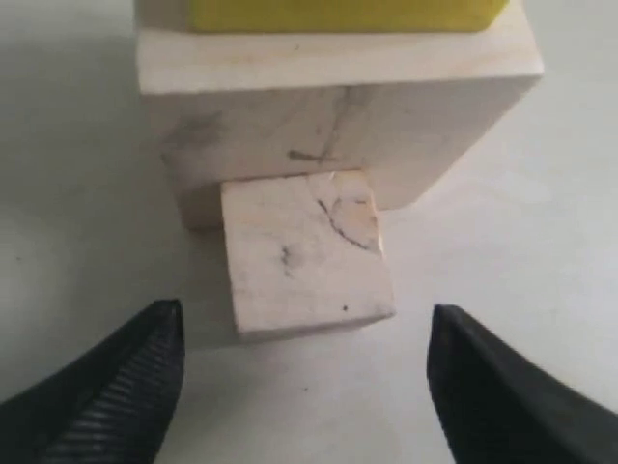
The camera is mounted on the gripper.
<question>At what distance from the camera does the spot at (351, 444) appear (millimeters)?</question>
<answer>141 millimeters</answer>
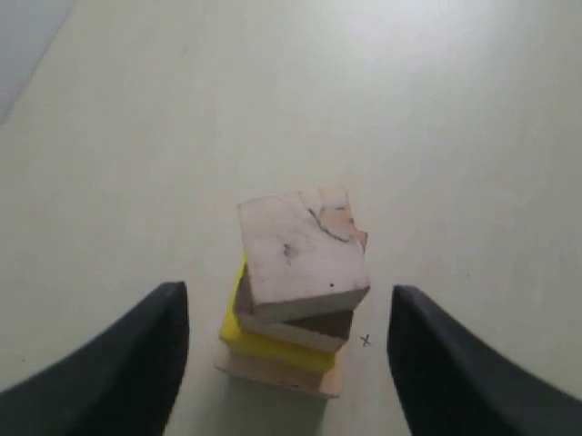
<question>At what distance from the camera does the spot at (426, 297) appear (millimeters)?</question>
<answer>107 millimeters</answer>
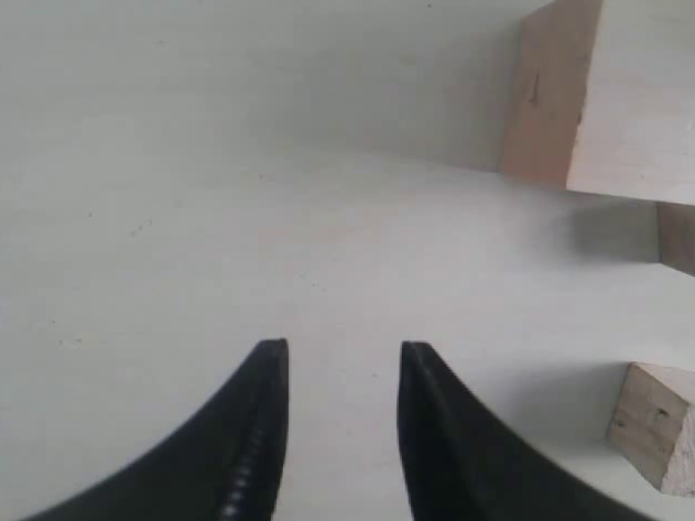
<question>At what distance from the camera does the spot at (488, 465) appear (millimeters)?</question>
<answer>74 millimeters</answer>
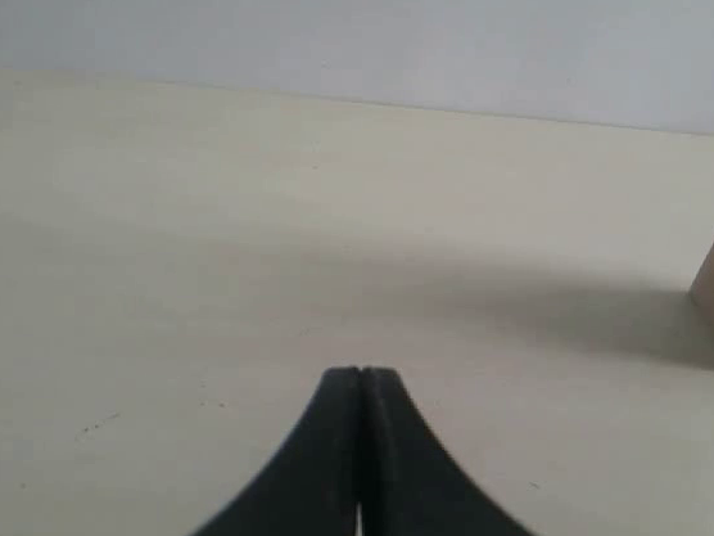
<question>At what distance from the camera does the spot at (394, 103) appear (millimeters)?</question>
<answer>664 millimeters</answer>
